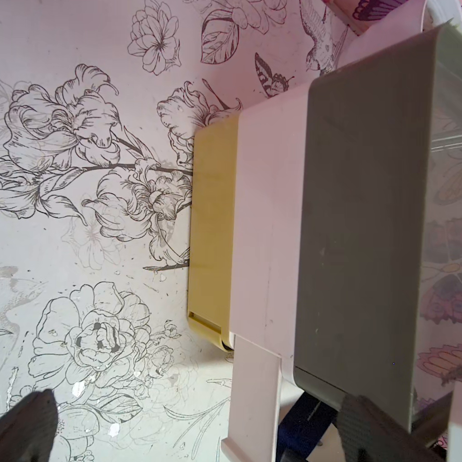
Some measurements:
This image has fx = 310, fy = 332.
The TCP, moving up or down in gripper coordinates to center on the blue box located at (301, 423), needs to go 13.5 cm down.
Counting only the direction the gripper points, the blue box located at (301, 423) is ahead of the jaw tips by 8.5 cm.
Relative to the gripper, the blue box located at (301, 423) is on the right.
